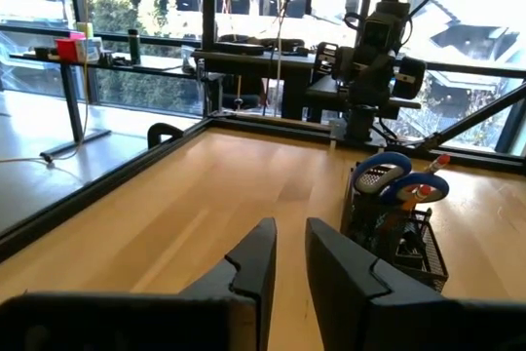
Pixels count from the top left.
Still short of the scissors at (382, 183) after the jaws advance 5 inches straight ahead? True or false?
True.
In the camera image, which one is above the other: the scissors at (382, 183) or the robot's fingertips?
In the camera image, the scissors at (382, 183) is above the robot's fingertips.
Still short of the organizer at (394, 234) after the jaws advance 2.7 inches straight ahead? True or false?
True.
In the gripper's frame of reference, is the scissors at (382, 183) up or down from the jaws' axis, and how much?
Move 1.6 inches down.
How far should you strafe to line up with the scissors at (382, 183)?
3.7 inches right, more or less.
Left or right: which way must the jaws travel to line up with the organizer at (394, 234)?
right
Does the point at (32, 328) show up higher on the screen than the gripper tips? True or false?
False.
